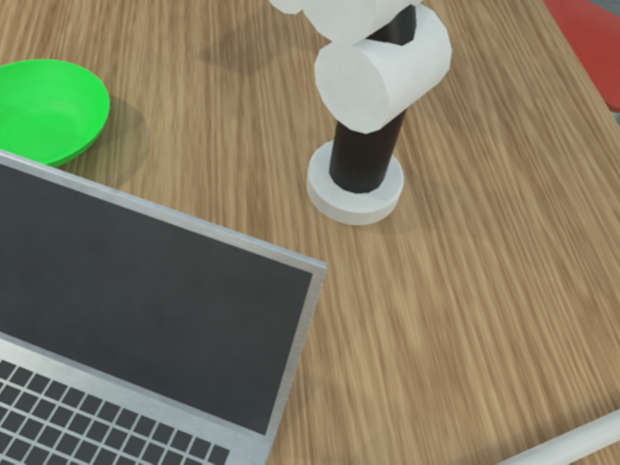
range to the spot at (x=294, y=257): 39.7 centimeters
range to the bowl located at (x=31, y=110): 69.9 centimeters
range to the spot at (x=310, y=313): 41.5 centimeters
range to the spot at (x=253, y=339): 43.9 centimeters
